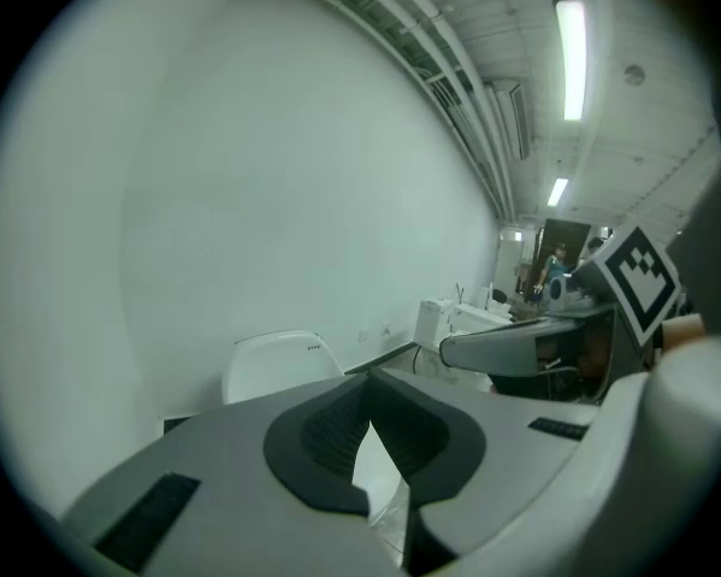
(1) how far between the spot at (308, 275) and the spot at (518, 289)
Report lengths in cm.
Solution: roughly 575.8 centimeters
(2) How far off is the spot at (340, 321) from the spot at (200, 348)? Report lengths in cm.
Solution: I'd say 72.5 centimeters.
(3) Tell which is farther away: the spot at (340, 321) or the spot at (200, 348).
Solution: The spot at (340, 321) is the farther one.
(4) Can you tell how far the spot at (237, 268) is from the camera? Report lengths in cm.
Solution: Around 65.2 centimeters.
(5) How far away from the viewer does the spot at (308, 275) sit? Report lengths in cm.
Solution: 87.6 centimeters.
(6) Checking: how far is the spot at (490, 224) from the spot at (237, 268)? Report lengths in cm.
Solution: Roughly 437.1 centimeters in a straight line.
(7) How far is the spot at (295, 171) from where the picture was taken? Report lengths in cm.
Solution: Depth: 70.1 centimeters.
